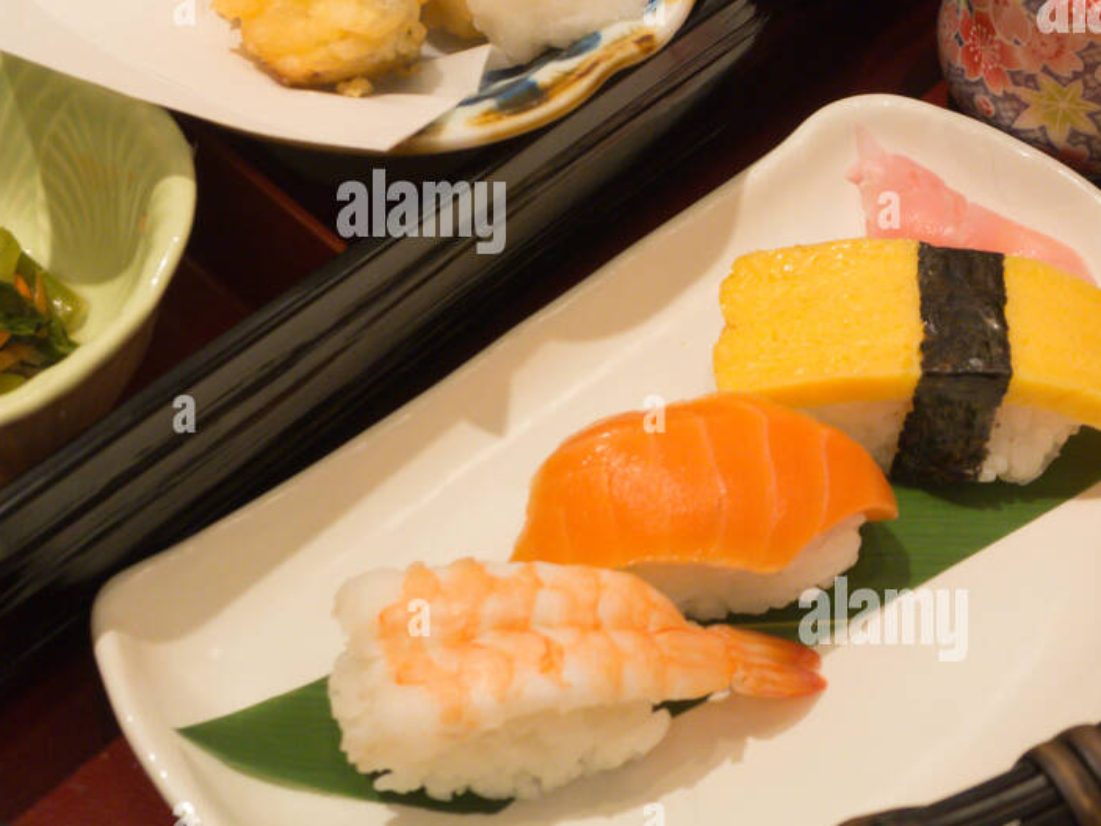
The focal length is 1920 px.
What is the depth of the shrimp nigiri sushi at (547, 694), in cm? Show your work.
Edges: (326, 682), (826, 682)
Real span ~ 7.8 cm
Span in the image = 826 - 326 = 500 px
Distance from the camera = focal length * real span / span in the image = 1920 * 7.8 / 500 = 30.0 cm
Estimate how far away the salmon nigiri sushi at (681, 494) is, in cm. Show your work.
Edges: (546, 458), (857, 559)
Real span ~ 5.5 cm
Span in the image = sqrt((857 - 546)**2 + (559 - 458)**2) = 327 px
Distance from the camera = focal length * real span / span in the image = 1920 * 5.5 / 327 = 32.3 cm
